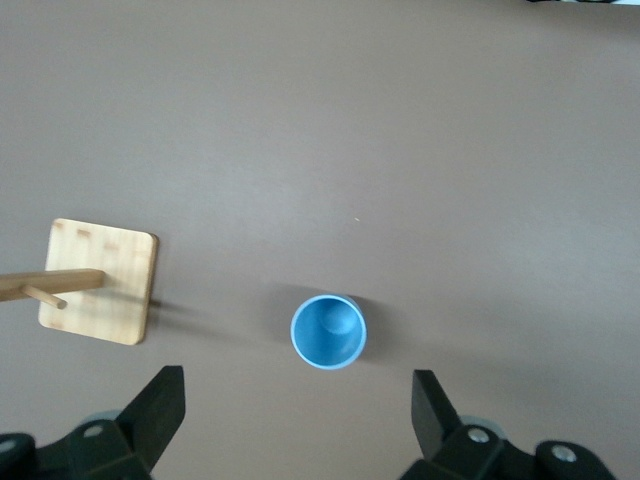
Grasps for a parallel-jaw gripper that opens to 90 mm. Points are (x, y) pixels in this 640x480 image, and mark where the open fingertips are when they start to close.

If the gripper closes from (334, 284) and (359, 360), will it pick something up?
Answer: Yes

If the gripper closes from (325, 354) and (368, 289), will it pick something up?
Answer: No

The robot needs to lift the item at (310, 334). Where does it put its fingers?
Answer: [[316, 368], [376, 323]]

